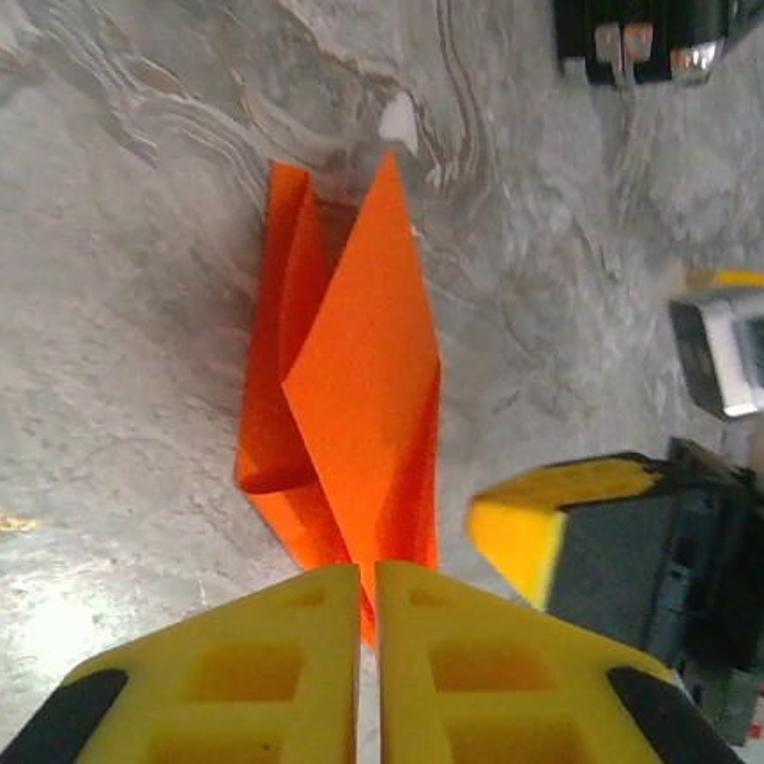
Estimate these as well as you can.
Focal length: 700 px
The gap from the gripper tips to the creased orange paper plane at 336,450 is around 11 centimetres.
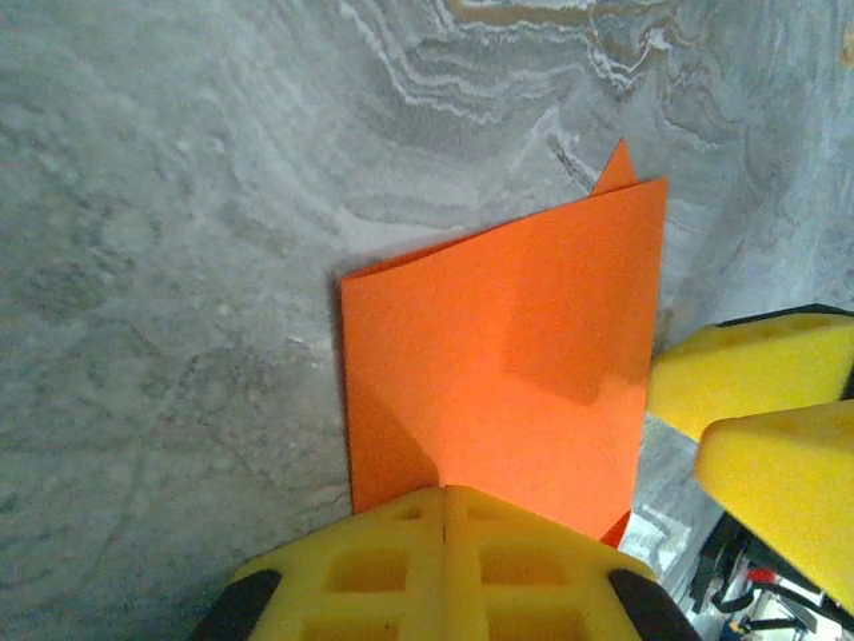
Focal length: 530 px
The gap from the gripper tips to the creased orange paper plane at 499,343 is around 3 centimetres.
